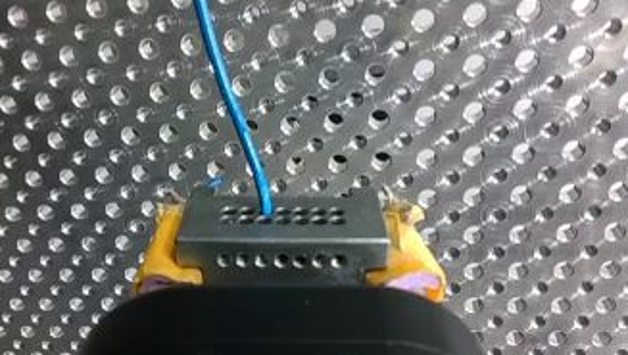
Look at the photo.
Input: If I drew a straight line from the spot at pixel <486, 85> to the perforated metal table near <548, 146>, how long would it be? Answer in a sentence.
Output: Measured in 3D, the distance from the spot at pixel <486, 85> to the perforated metal table near <548, 146> is 1.5 inches.
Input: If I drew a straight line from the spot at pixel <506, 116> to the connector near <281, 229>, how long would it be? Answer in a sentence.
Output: Measured in 3D, the distance from the spot at pixel <506, 116> to the connector near <281, 229> is 6.4 inches.
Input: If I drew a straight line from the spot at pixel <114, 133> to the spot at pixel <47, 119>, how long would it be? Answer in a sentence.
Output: Measured in 3D, the distance from the spot at pixel <114, 133> to the spot at pixel <47, 119> is 1.4 inches.
